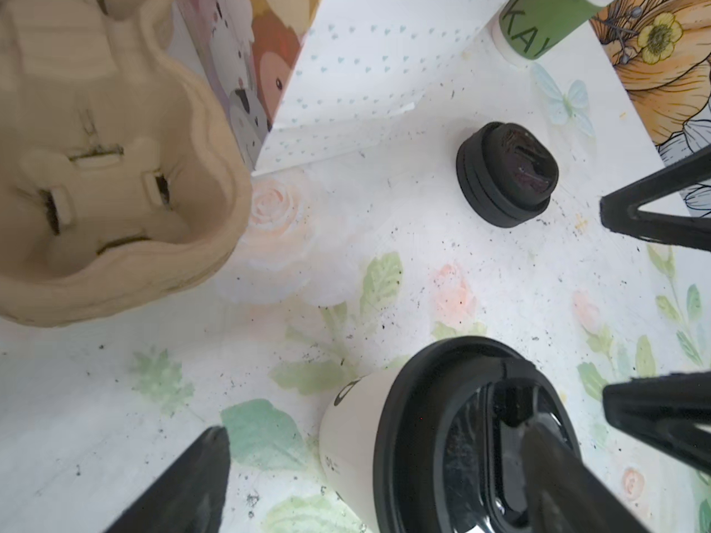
> Would shifting the glossy black plastic lid at pixel 435,464 a little to the left in the picture bring it closer to the carrier at pixel 69,190 there?
Yes
> Is the gripper's right side, from the camera's view, the side facing the carrier at pixel 69,190?
No
> Were both items moved onto the same ray from the camera without changing their distances, which would be the occluder, the carrier at pixel 69,190 or the glossy black plastic lid at pixel 435,464?
The glossy black plastic lid
